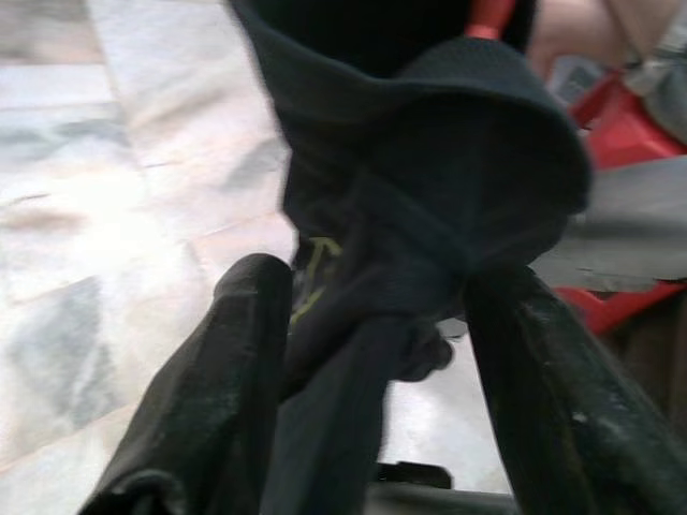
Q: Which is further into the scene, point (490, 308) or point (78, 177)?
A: point (78, 177)
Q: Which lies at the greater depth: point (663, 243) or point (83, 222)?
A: point (83, 222)
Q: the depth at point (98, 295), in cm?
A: around 74.5 centimeters
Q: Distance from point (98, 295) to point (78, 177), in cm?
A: around 24.9 centimeters
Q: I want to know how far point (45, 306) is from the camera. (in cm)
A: around 72.3 centimeters
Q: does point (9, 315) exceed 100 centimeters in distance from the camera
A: no
